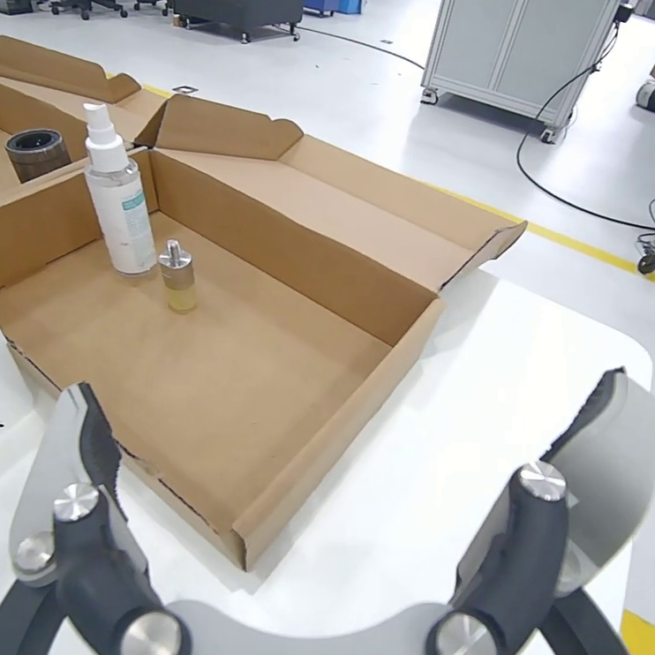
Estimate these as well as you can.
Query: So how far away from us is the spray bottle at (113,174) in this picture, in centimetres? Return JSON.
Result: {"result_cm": 32.1}
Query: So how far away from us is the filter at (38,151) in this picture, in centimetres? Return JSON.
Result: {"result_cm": 38.2}
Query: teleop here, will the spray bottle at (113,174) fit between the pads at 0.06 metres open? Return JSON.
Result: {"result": true}
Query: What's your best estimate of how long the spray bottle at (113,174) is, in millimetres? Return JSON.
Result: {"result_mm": 140}
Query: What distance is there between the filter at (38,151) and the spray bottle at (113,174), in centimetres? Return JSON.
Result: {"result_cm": 13.1}
